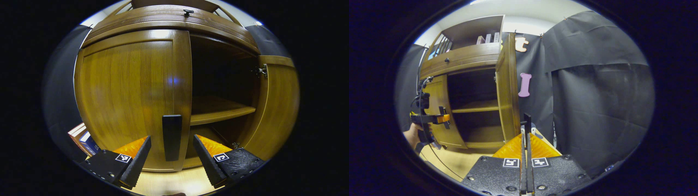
Q: At what distance from the camera does the surface at <199, 134> appear? Use cm. Reply in plain English.
A: Somewhere near 47.1 centimetres.
Q: please estimate depth for the surface at <236, 136>
Use cm. Reply in plain English.
A: Estimated at 27.6 centimetres.
Q: nearer the camera? the surface at <136, 161> or the surface at <128, 102>
Reply in plain English.
A: The surface at <136, 161> is nearer.
Q: what is distance of the surface at <182, 108> to the camera
Use cm. Reply in plain English.
A: I'd say 15.1 centimetres.
Q: Taking the surface at <135, 159> as the reference, how far behind it is the surface at <105, 112> in depth? Use cm. Reply in plain English.
A: 6.6 centimetres, approximately.
